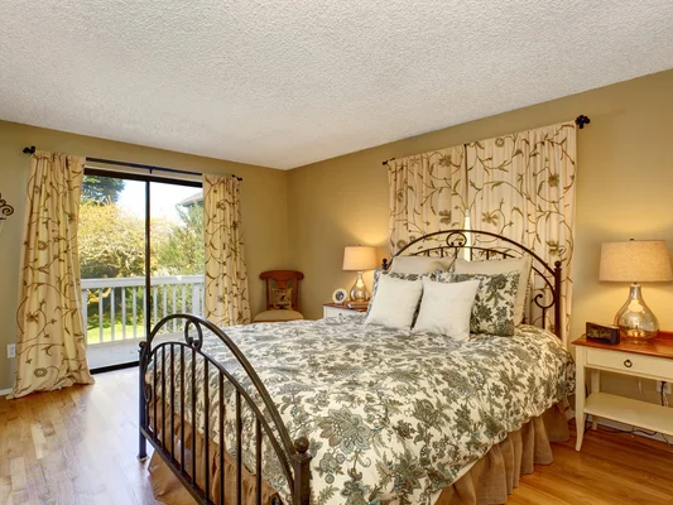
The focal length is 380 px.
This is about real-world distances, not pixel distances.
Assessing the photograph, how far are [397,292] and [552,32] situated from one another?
178cm

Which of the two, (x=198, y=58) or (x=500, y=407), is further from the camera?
(x=198, y=58)

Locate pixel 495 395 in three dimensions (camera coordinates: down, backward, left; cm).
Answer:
(70, -183, -78)

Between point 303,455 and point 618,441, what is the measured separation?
2442 millimetres

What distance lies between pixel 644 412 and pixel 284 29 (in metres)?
2.99

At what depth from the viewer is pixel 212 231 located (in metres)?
4.64

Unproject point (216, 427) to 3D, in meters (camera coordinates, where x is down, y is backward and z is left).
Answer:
(0.74, -1.63, 0.51)

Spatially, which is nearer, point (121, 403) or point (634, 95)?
point (634, 95)

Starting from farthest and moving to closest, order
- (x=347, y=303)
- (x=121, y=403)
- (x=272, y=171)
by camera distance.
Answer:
(x=272, y=171)
(x=347, y=303)
(x=121, y=403)

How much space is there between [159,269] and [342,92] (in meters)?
3.12

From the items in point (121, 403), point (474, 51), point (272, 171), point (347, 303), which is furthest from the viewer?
point (272, 171)

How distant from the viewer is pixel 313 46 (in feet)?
7.04

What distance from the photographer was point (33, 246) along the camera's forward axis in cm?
350

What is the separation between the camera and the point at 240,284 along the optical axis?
4838mm

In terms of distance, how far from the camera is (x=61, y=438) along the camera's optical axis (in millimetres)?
2643

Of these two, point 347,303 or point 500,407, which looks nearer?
point 500,407

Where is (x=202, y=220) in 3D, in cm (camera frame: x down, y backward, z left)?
(-40, -473, 164)

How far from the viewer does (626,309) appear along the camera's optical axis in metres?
2.37

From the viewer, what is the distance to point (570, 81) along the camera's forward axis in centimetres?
258

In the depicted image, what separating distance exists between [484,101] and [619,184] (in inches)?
44.5

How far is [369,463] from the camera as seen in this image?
47.5 inches

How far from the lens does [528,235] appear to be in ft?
9.86

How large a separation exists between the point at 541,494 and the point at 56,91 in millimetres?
3990
